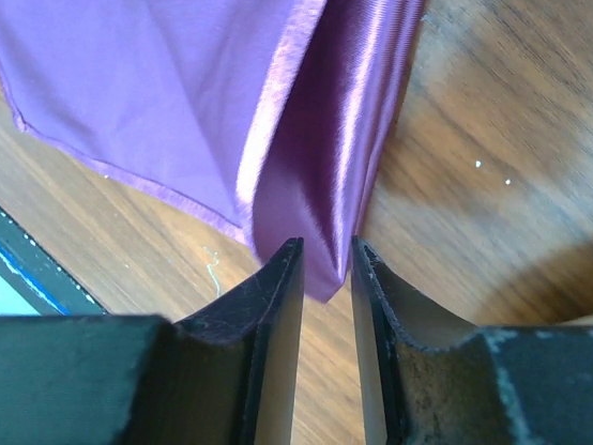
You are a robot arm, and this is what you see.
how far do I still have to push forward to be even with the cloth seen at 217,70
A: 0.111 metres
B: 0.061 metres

B: 0.061 metres

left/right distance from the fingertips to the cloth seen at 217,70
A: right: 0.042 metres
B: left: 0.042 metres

B: left: 0.042 metres

